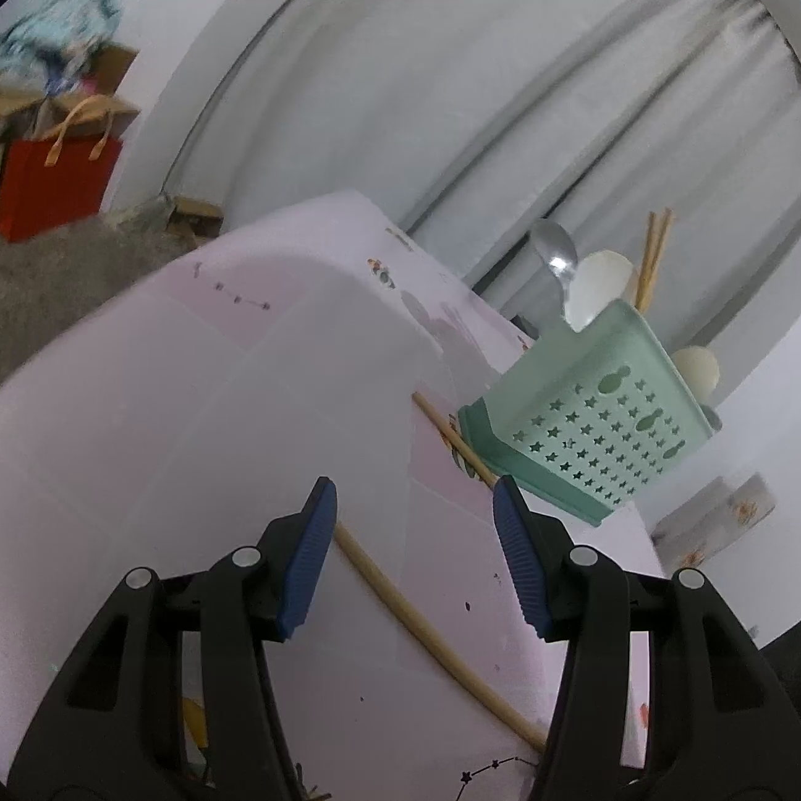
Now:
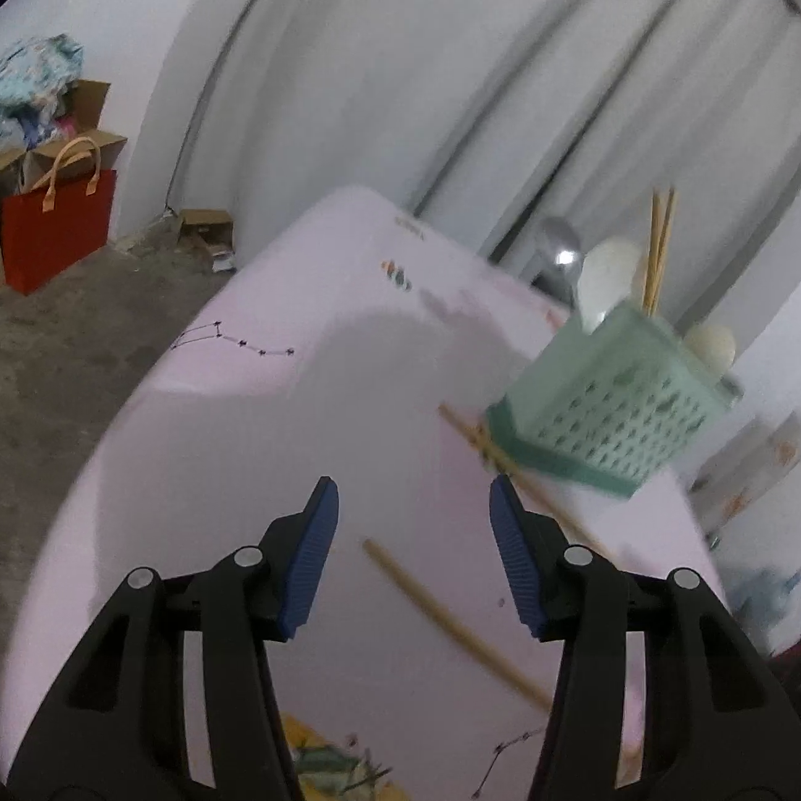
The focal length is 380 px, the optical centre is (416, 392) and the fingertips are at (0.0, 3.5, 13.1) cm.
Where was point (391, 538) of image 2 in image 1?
[365, 533]
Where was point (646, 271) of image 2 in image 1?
[637, 285]
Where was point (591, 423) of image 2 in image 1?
[570, 431]
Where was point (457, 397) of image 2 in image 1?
[431, 388]
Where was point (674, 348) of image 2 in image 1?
[662, 357]
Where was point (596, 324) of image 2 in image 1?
[584, 324]
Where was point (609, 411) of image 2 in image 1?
[590, 420]
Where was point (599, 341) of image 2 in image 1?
[588, 340]
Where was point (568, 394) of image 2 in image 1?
[550, 393]
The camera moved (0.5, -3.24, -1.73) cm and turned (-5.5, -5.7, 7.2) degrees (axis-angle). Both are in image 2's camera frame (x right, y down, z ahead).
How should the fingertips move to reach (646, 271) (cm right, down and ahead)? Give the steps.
In image 1: (637, 285)
Lens distortion: significant, but it mostly cancels in the depth
Without the rotation = (637, 285) rotated by (5.5, 5.7, -7.2) degrees = (681, 203)
Disparity in y = 203 - 271 = -68 px
Pixels from centre = 203 - 392 = -189 px
Depth = (focal length × move down - pixels from centre × move ahead) / disparity = (380 × (-3.24) - (-189) × (-1.73)) / (-68) = (-1231.2 - 326.97) / (-68) = -1558.17 / (-68) = 22.9 cm
Right of the camera ≈ 16.7 cm
Down from the camera ≈ -8.8 cm
Offset = (right, down, depth) - fingertips = (16.7, -8.8, 22.9) - (0.0, 3.5, 13.1) = (16.7, -12.3, 9.8) cm
Is that point where the fingertips would close? no
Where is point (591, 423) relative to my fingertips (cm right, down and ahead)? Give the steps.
In image 1: (570, 431)
Lens distortion: small
Without the rotation = (570, 431) rotated by (5.5, 5.7, -7.2) degrees = (617, 373)
Disparity in y = 373 - 423 = -50 px
Pixels from centre = 373 - 392 = -19 px
Depth = (focal length × move down - pixels from centre × move ahead) / disparity = (380 × (-3.24) - (-19) × (-1.73)) / (-50) = (-1231.2 - 32.87) / (-50) = -1264.07 / (-50) = 25.3 cm
Right of the camera ≈ 12.5 cm
Down from the camera ≈ 2.3 cm
Offset = (right, down, depth) - fingertips = (12.5, 2.3, 25.3) - (0.0, 3.5, 13.1) = (12.5, -1.2, 12.2) cm
Is that point where the fingertips would close? no
